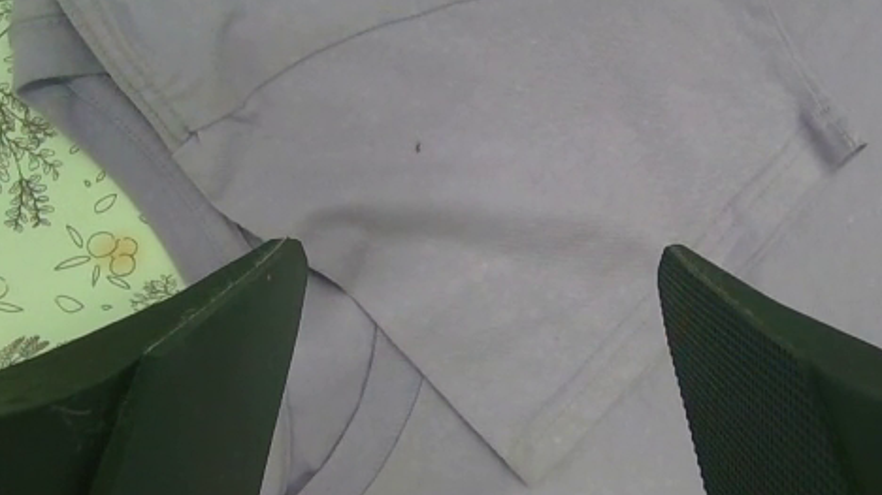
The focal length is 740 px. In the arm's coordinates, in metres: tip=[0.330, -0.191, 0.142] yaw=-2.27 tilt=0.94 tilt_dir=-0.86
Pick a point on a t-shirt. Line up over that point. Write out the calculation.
T-shirt: at (562, 32)
Spot straight below the gripper: (409, 235)
Error right in the image ≈ 0.056 m
Error up in the image ≈ 0.076 m
Image right, in the arm's axes = (cos(yaw), sin(yaw)) = (cos(-2.27), sin(-2.27)) = (-0.644, -0.765)
Image up, in the arm's axes = (-sin(yaw), cos(yaw)) = (0.765, -0.644)
Move = error right × image right + error up × image up = 0.056 × (-0.644, -0.765) + 0.076 × (0.765, -0.644) = (0.022, -0.092) m
Goal = tip + move = (0.330, -0.191) + (0.022, -0.092) = (0.352, -0.283) m
Length of the move = √(0.022² + (-0.092)²) = 0.095 m
Lined up to begin with (within 0.02 m)? 0.095 ≥ 0.02, so no
